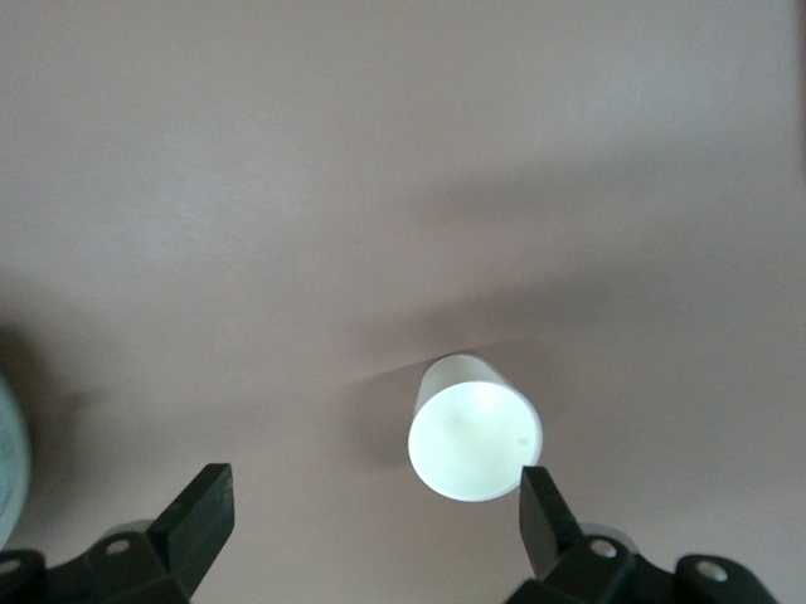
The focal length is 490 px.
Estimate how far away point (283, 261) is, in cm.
33.9
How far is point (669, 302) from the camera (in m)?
0.360
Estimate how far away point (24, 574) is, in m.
0.095
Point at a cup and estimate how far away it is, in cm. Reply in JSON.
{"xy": [476, 430], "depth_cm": 28.6}
